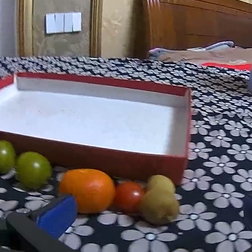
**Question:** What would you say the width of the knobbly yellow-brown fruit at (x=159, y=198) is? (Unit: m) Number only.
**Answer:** 0.031

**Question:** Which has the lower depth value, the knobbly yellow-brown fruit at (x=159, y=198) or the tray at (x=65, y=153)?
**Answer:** knobbly yellow-brown fruit

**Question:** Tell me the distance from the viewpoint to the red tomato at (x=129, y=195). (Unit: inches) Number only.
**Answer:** 7.7

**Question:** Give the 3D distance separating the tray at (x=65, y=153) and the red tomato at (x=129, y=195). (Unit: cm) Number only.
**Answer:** 8.1

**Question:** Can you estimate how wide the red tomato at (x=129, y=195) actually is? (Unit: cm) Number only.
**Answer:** 2.1

